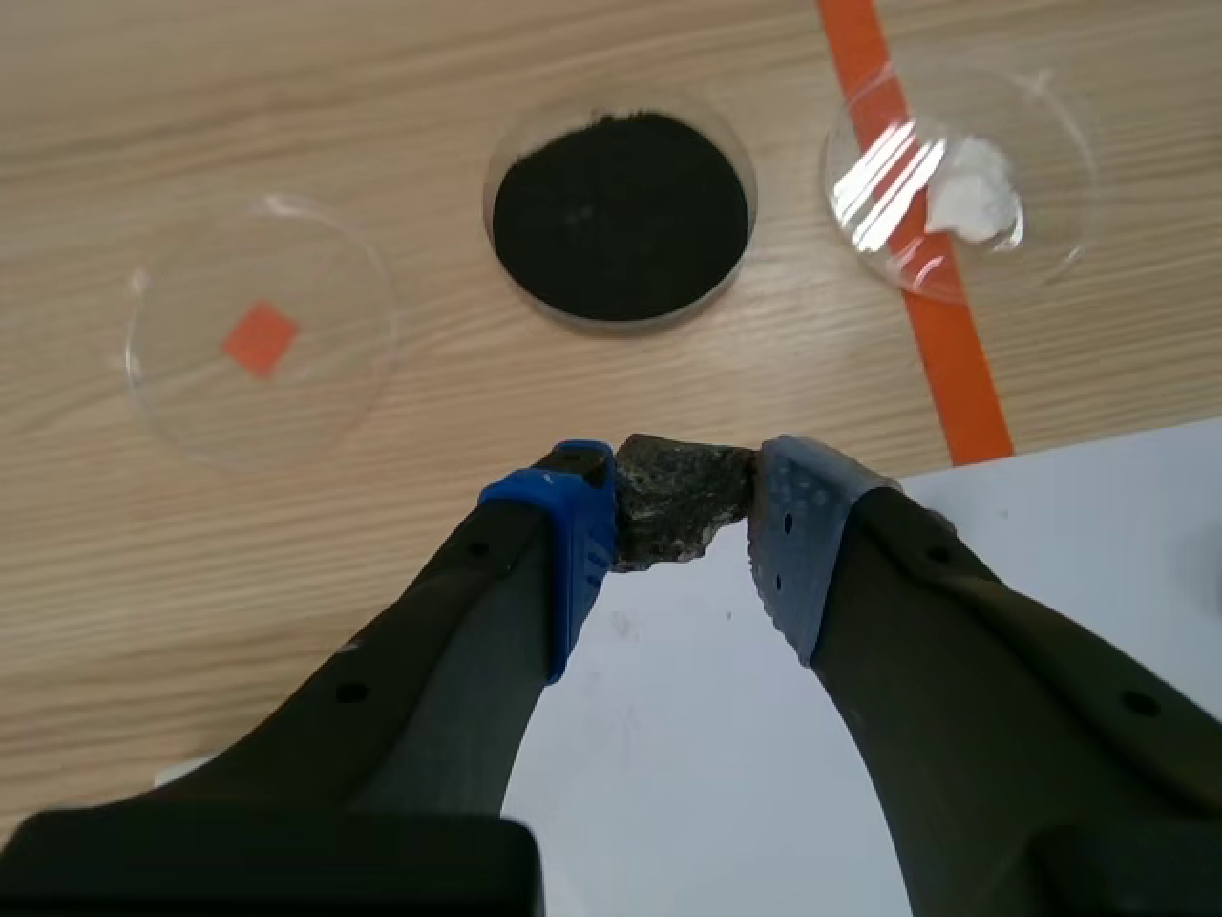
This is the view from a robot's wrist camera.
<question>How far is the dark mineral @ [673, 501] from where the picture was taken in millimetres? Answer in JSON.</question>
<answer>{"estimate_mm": 132}</answer>
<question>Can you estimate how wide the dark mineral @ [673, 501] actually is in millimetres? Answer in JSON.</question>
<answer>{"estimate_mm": 24}</answer>
